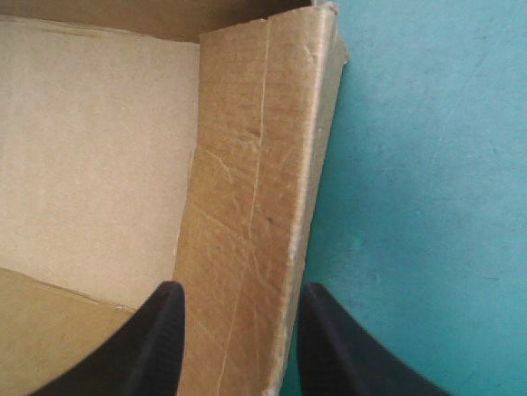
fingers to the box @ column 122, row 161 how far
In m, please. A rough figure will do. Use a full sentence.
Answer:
The box @ column 122, row 161 lies roughly 0.18 meters from the fingertips.
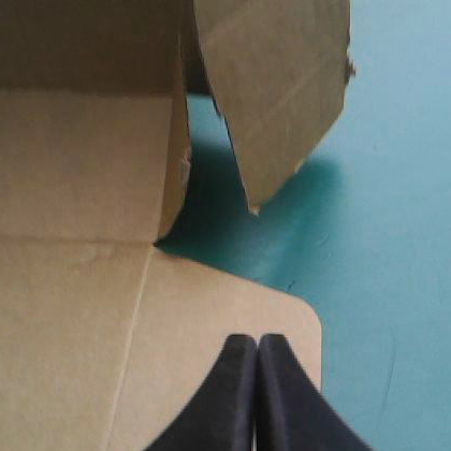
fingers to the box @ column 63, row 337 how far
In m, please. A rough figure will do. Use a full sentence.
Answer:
The box @ column 63, row 337 lies roughly 0.17 meters from the fingertips.
